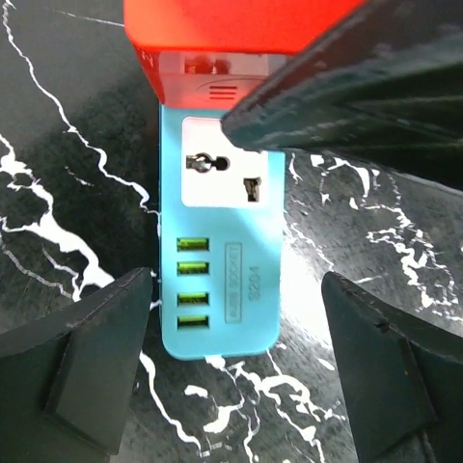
(1) How far would the fingers have to move in a straight line to touch the orange cube adapter near <205, 52>? [inches]
Solution: Close to 3.5 in.
